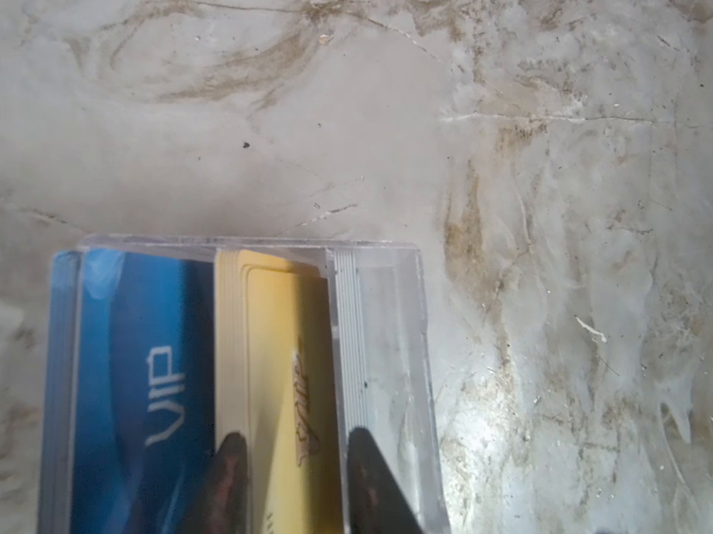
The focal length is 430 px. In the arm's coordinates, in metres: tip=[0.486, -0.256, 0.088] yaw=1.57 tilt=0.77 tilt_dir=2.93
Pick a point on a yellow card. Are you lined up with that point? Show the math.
Yellow card: at (275, 343)
Spot straight below the gripper: (278, 446)
Gap right in the image ≈ -0.001 m
Gap up in the image ≈ 0.023 m
Image right, in the arm's axes = (cos(yaw), sin(yaw)) = (cos(1.57), sin(1.57)) = (0.001, 1.000)
Image up, in the arm's axes = (-sin(yaw), cos(yaw)) = (-1.000, 0.001)
Move = gap right × image right + gap up × image up = -0.001 × (0.001, 1.000) + 0.023 × (-1.000, 0.001) = (-0.023, -0.001) m
Goal = tip + move = (0.486, -0.256) + (-0.023, -0.001) = (0.463, -0.257) m
Length of the move = √((-0.023)² + (-0.001)²) = 0.023 m
Lined up (within 0.02 m)? 0.023 ≥ 0.02, so no
